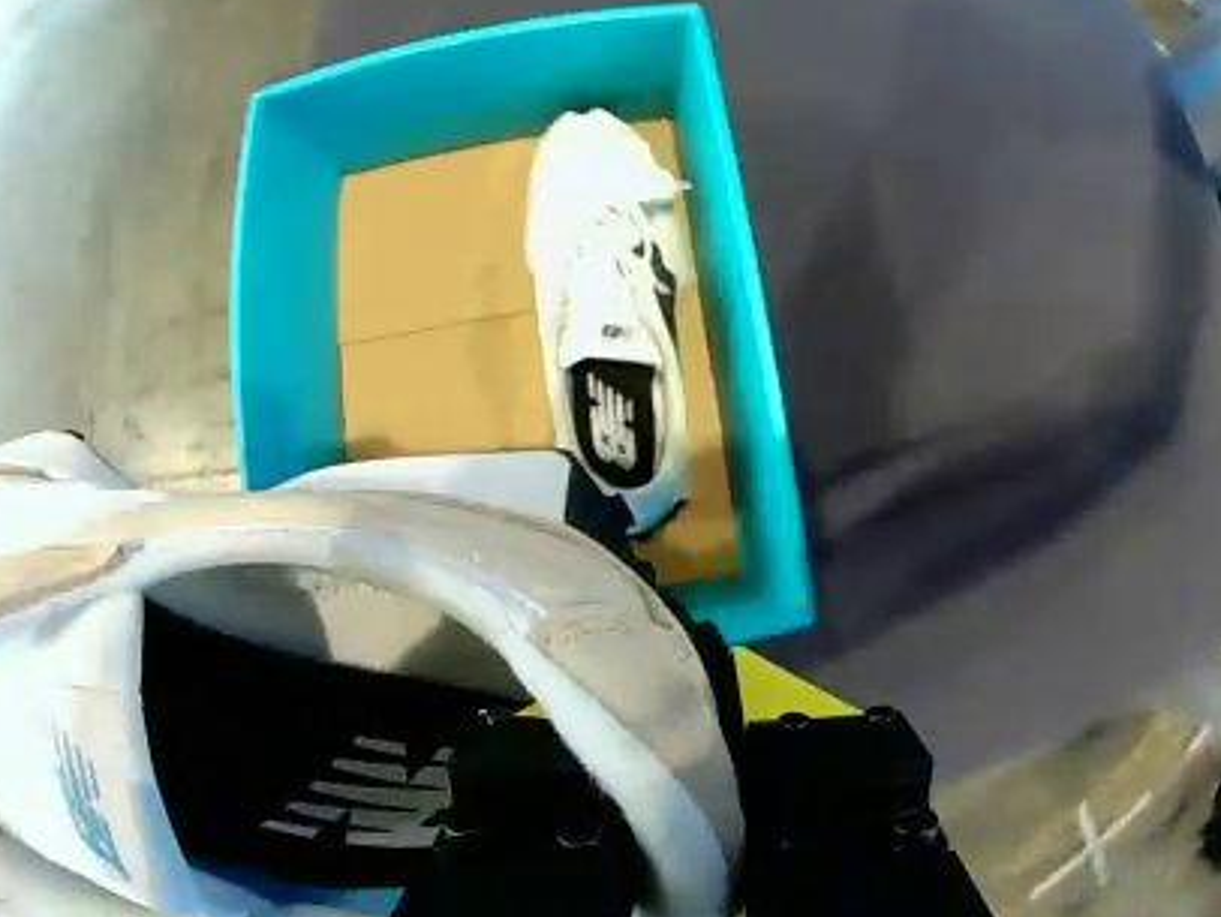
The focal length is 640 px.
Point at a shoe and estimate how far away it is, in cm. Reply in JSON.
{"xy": [608, 251], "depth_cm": 36.7}
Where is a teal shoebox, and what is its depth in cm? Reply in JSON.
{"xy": [419, 100], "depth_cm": 37.3}
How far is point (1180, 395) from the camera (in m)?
0.511
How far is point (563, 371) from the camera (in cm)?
35.7
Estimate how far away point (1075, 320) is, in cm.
50.2
